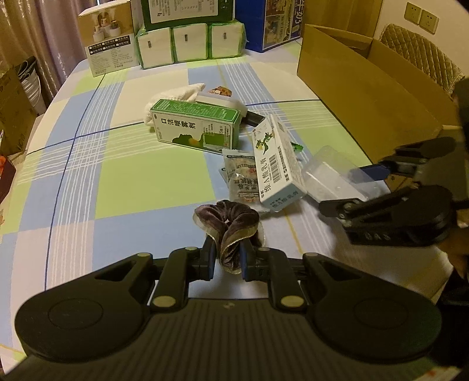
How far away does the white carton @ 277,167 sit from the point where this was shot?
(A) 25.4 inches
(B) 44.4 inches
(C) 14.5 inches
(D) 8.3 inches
(D) 8.3 inches
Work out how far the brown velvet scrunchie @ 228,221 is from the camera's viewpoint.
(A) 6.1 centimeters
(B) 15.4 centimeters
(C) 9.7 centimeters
(B) 15.4 centimeters
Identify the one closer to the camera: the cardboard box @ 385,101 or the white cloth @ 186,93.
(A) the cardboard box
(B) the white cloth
(A) the cardboard box
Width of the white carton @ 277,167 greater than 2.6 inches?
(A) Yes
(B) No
(B) No
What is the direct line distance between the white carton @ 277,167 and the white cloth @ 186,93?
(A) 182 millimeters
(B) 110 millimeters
(A) 182 millimeters
